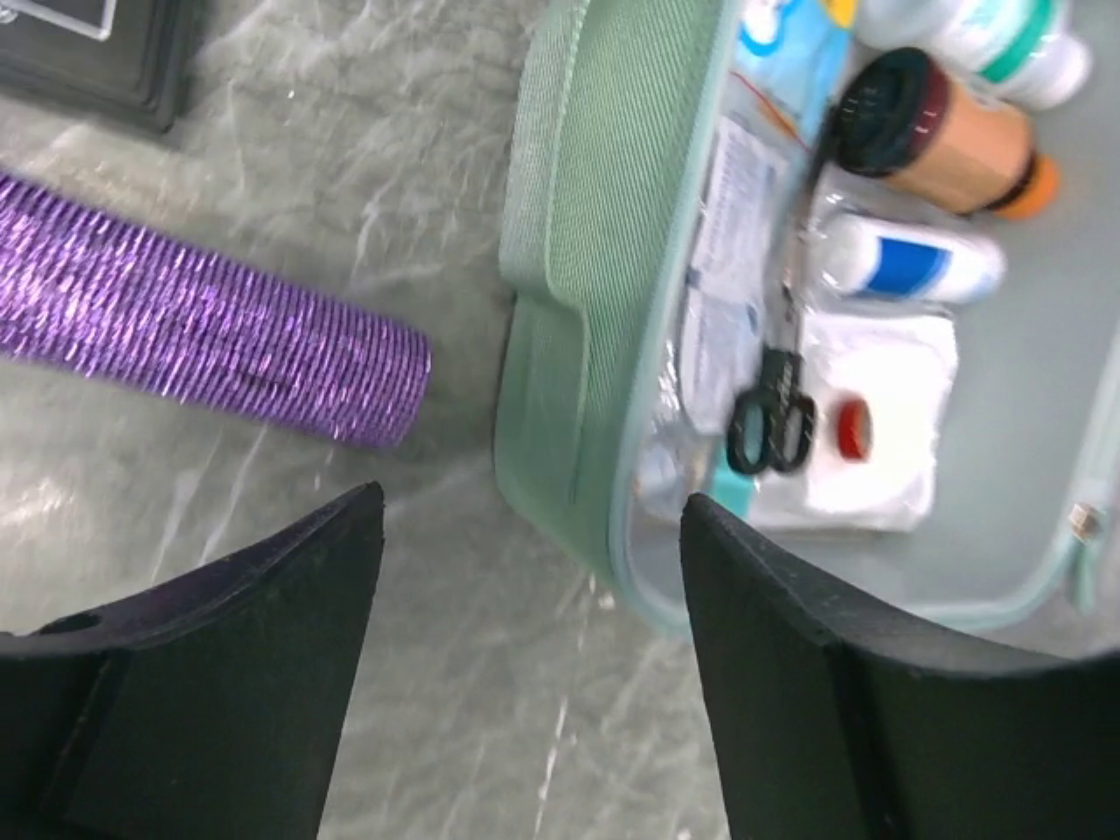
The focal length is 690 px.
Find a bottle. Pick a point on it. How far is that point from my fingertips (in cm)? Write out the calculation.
Where the fingertips would meet: pixel (530, 506), depth ≈ 14.9 cm
Bottle: pixel (868, 258), depth ≈ 25.4 cm
Forward = object depth - fingertip depth = 25.4 - 14.9 = 10.5 cm
Right of the fingertips ≈ 12.2 cm
Down from the fingertips ≈ -8.0 cm
Distance = sqrt(forward^2 + right^2 + down^2) = sqrt(10.5^2 + 12.2^2 + (-8.0)^2) = 18.0 cm
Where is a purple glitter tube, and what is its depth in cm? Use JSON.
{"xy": [107, 298], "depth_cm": 15.2}
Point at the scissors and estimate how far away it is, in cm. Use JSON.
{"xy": [772, 427], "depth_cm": 25.0}
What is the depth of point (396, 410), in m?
0.186
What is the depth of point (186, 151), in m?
0.181
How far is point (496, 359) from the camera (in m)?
0.233
